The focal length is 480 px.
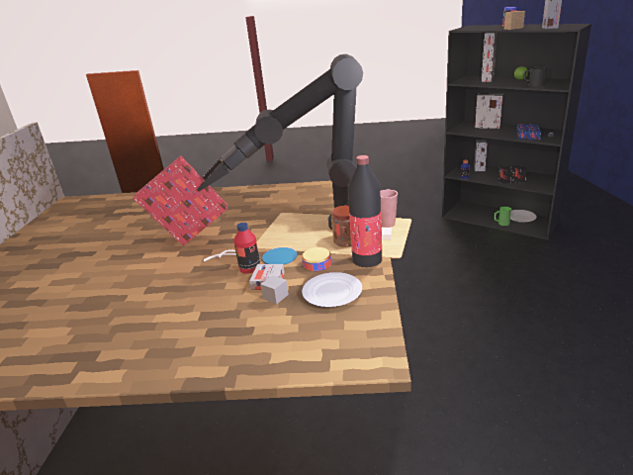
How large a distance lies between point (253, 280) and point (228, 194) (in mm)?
727

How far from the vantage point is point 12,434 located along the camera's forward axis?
5.619 feet

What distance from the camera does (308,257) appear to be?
53.55 inches

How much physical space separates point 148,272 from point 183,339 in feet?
1.224

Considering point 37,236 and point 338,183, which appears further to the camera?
point 37,236

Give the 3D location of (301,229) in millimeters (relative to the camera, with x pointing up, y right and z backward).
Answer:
(28, -50, -1603)

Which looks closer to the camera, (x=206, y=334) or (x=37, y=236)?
(x=206, y=334)

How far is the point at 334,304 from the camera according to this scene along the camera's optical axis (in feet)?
3.901

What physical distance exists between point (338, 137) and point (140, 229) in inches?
31.04

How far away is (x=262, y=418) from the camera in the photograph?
1934 millimetres

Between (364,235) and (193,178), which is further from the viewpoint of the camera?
(193,178)

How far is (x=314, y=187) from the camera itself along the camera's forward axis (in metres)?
1.922

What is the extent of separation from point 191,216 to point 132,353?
1.661 feet

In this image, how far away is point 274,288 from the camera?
121.5 centimetres

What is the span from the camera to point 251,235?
4.435ft

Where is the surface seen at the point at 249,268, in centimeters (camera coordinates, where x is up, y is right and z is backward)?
(-8.9, -18.9, -137.4)

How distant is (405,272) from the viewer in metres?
2.773
